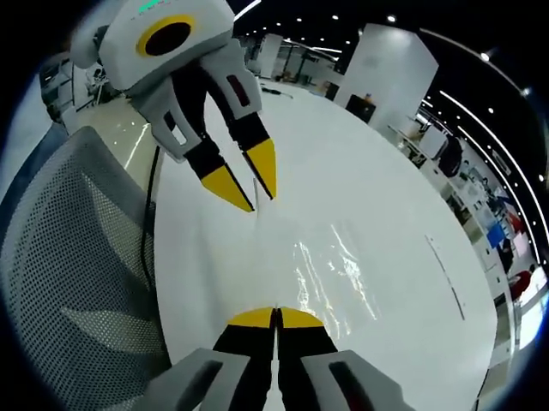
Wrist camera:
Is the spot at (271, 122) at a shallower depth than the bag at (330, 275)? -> no
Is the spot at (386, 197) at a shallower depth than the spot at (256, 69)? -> yes
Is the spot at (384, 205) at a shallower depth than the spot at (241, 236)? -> no
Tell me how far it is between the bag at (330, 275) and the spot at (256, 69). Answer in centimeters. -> Roughly 590.4 centimetres.
